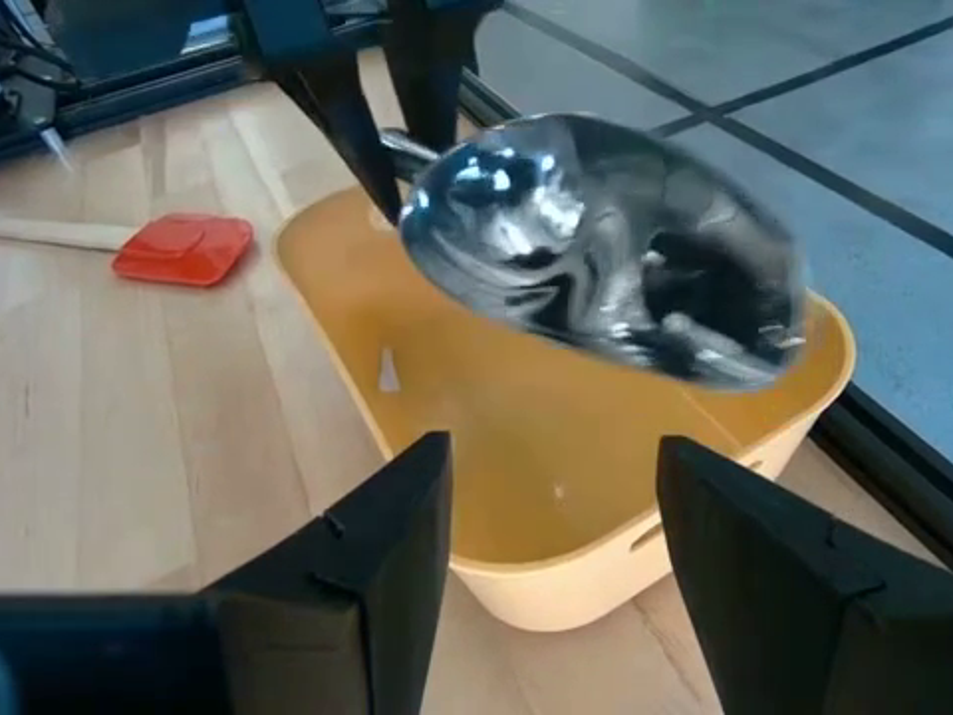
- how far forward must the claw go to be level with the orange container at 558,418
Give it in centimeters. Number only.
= 16.0
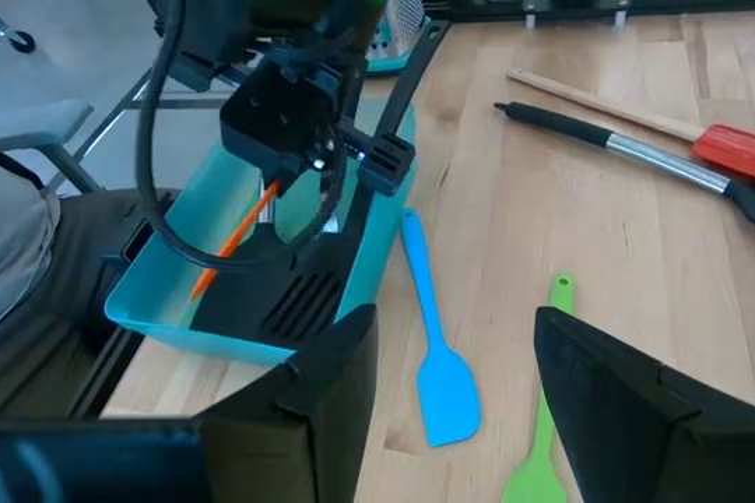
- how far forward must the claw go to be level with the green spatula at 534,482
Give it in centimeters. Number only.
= 11.5
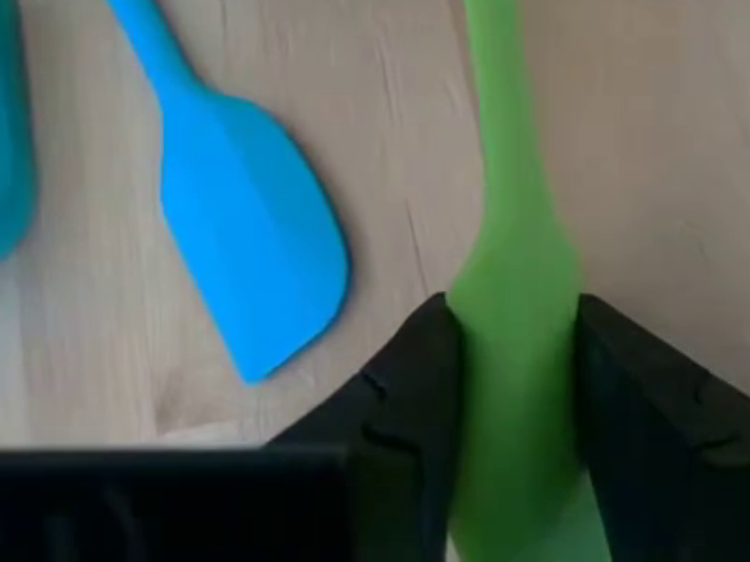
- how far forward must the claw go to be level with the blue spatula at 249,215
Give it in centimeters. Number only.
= 1.6
